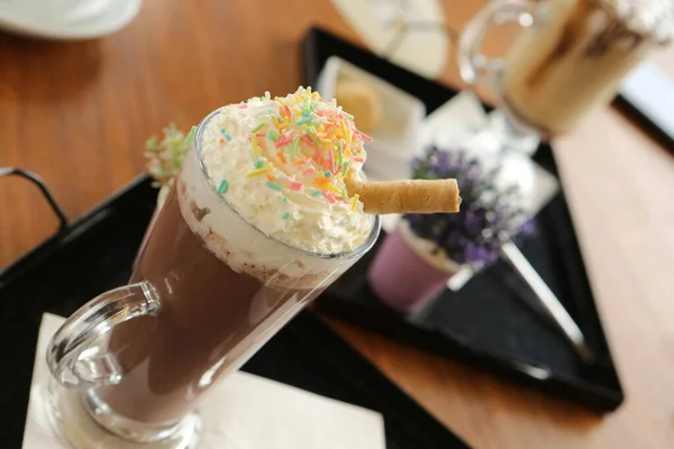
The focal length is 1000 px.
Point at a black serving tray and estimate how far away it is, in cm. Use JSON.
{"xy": [493, 291], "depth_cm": 68.6}
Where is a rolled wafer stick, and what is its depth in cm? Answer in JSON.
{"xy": [406, 195], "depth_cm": 42.4}
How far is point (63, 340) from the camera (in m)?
0.432
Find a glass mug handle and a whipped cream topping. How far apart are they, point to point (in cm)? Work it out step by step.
Glass mug handle: at (92, 327), depth ≈ 43.2 cm
Whipped cream topping: at (290, 168), depth ≈ 42.0 cm
Offset across the image ≈ 11.0 cm
Depth offset = 43.2 - 42.0 = 1.2 cm
Straight-line distance = √(offset across the image² + depth offset²) = √(11.0² + 1.2²) = 11.1 cm
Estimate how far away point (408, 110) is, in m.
0.757
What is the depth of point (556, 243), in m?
0.766
